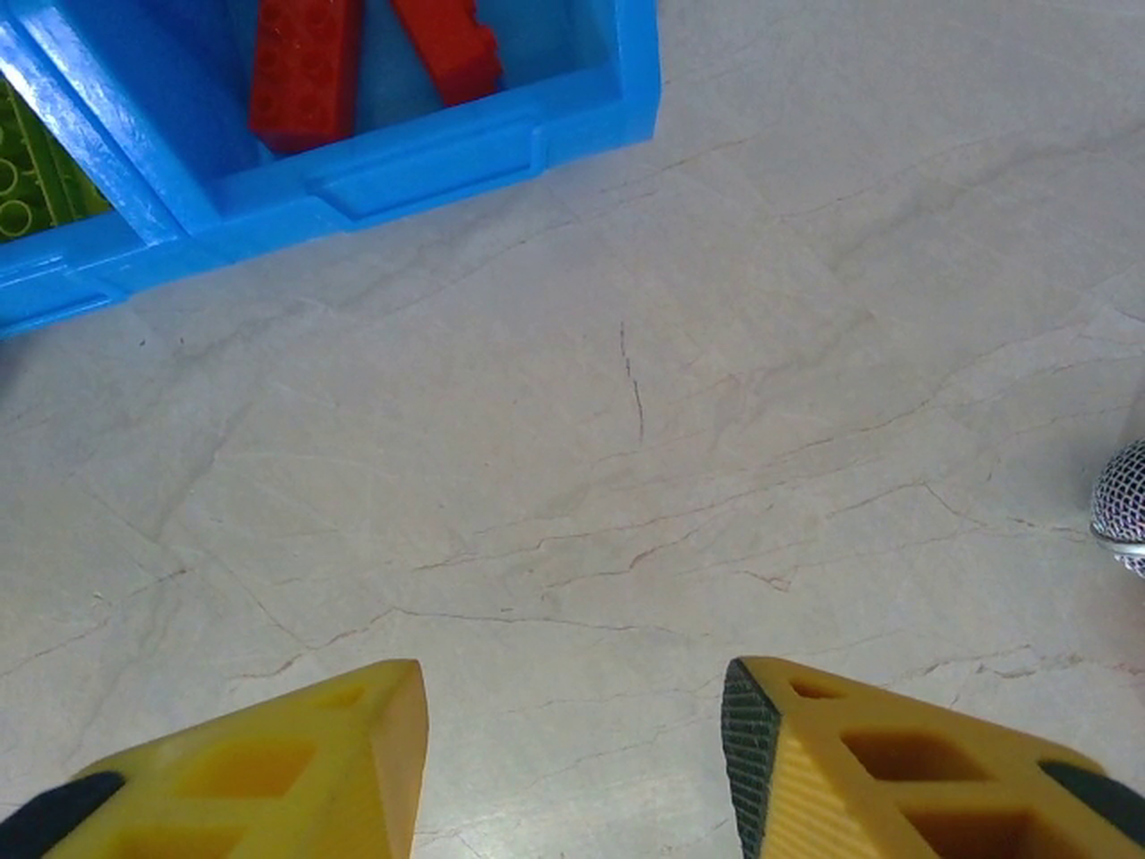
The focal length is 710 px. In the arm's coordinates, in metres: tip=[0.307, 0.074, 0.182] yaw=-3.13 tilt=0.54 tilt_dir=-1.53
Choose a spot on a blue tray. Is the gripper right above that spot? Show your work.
Blue tray: pixel (136, 81)
Spot straight below the gripper: (582, 564)
Error right in the image ~ -0.116 m
Error up in the image ~ 0.137 m
Image right, in the arm's axes = (cos(yaw), sin(yaw)) = (cos(-3.13), sin(-3.13)) = (-1.000, -0.012)
Image up, in the arm's axes = (-sin(yaw), cos(yaw)) = (0.012, -1.000)
Move = error right * image right + error up * image up = -0.116 * (-1.000, -0.012) + 0.137 * (0.012, -1.000) = (0.118, -0.136) m
Goal = tip + move = (0.307, 0.074) + (0.118, -0.136) = (0.425, -0.062) m
Distance to move = sqrt(0.118**2 + (-0.136)**2) = 0.180 m
Lined up (within 0.02 m)? 0.180 >= 0.02, so no
